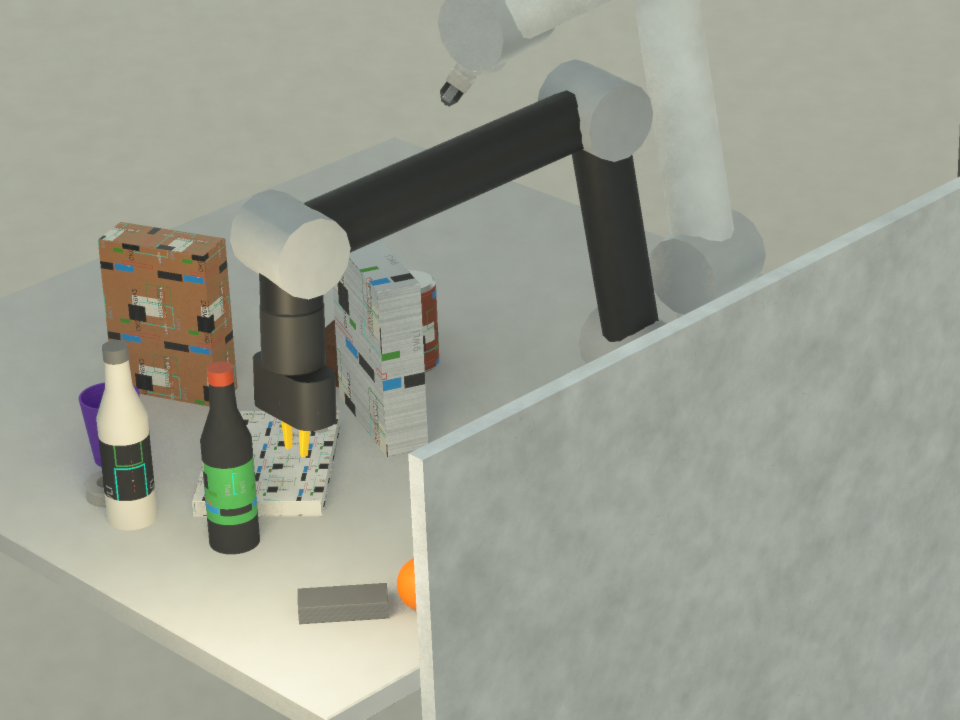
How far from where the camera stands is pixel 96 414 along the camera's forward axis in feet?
11.743

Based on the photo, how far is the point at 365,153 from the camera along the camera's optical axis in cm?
447.4

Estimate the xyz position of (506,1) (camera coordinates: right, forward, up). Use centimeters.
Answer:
(3.3, 364.2, 44.5)

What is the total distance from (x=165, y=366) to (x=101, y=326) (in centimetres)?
25.0

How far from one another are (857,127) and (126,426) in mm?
3736

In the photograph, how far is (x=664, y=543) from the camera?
3143 mm

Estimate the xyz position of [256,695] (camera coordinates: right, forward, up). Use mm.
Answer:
(-244, 3206, -367)

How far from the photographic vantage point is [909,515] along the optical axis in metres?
3.478

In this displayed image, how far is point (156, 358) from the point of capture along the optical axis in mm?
3760

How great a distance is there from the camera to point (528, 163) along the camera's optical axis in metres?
3.345

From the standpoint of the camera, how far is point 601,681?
10.297ft

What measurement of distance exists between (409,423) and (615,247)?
355 mm

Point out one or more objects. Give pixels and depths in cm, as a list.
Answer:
- bottle [228,468]: 337.7 cm
- block [343,603]: 328.4 cm

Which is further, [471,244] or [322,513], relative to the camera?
[471,244]

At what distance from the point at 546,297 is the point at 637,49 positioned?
11.299 feet

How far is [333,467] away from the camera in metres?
3.607

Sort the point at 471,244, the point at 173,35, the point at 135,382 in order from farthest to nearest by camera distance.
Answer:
the point at 173,35 > the point at 471,244 > the point at 135,382

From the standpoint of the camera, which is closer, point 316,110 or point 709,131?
point 709,131
